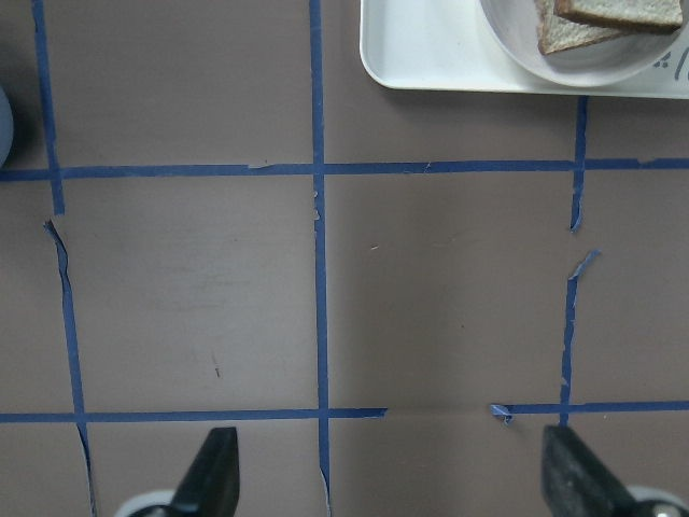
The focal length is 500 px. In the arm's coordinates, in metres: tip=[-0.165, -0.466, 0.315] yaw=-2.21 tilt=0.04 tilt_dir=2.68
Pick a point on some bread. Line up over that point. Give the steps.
Bread: pixel (659, 16)
Where the gripper would land: (358, 274)
Offset right in the picture ≈ 0.242 m
Offset up in the picture ≈ 0.216 m
Picture right, in the arm's axes = (cos(yaw), sin(yaw)) = (cos(-2.21), sin(-2.21)) = (-0.597, -0.803)
Picture up, in the arm's axes = (-sin(yaw), cos(yaw)) = (0.803, -0.597)
Move = offset right × picture right + offset up × picture up = 0.242 × (-0.597, -0.803) + 0.216 × (0.803, -0.597) = (0.029, -0.323) m
Target = tip + move = (-0.165, -0.466) + (0.029, -0.323) = (-0.136, -0.789) m
Length of the move = √(0.029² + (-0.323)²) = 0.324 m
Lined up to begin with (within 0.02 m)? 0.324 ≥ 0.02, so no
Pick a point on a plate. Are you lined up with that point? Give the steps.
Plate: pixel (610, 61)
Where the gripper would land: (358, 274)
Offset right in the picture ≈ 0.225 m
Offset up in the picture ≈ 0.191 m
Picture right, in the arm's axes = (cos(yaw), sin(yaw)) = (cos(-2.21), sin(-2.21)) = (-0.597, -0.803)
Picture up, in the arm's axes = (-sin(yaw), cos(yaw)) = (0.803, -0.597)
Move = offset right × picture right + offset up × picture up = 0.225 × (-0.597, -0.803) + 0.191 × (0.803, -0.597) = (0.019, -0.295) m
Target = tip + move = (-0.165, -0.466) + (0.019, -0.295) = (-0.146, -0.761) m
Length of the move = √(0.019² + (-0.295)²) = 0.296 m
Lined up (within 0.02 m)? 0.296 ≥ 0.02, so no
